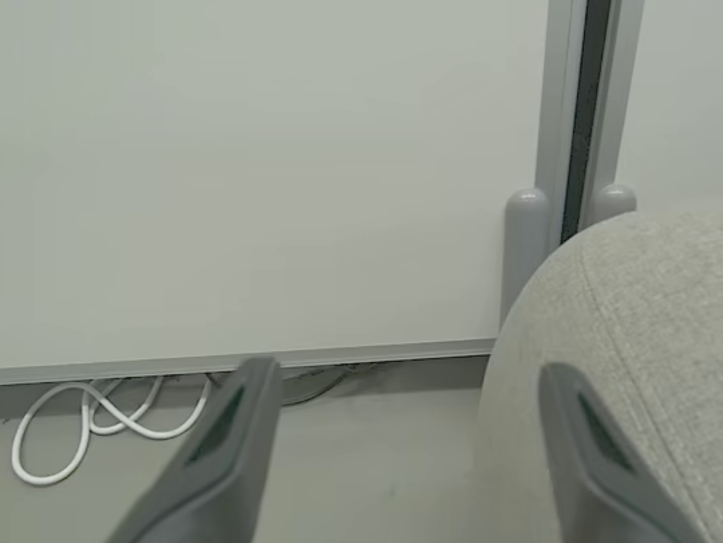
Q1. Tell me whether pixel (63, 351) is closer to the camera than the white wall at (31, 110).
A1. No.

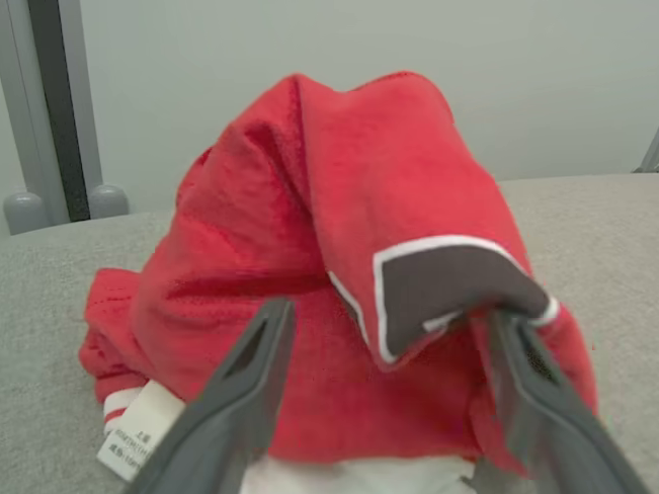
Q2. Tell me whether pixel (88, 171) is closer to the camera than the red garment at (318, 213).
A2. No.

